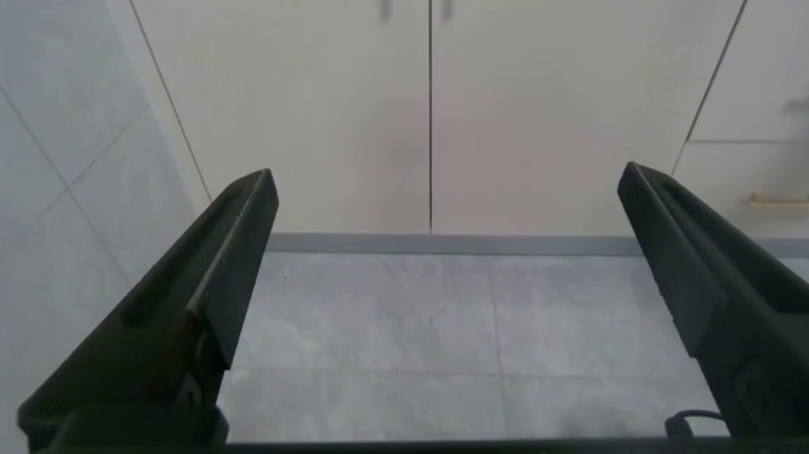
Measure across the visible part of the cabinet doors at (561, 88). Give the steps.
Physical size ≈ 41.1 cm
Edge pixels: (433, 88), (705, 88)
Size in pixels = 705 - 433 = 272 px
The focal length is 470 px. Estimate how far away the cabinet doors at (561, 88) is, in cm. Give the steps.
Depth = focal length × physical size / size in pixels = 470 × 41.1 / 272 = 71.0 cm
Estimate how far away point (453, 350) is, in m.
0.860
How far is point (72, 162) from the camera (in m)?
0.586
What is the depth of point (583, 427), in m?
0.750
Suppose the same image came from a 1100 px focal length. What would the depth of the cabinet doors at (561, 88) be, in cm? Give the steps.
Depth = focal length × physical size / size in pixels = 1100 × 41.1 / 272 = 166.2 cm
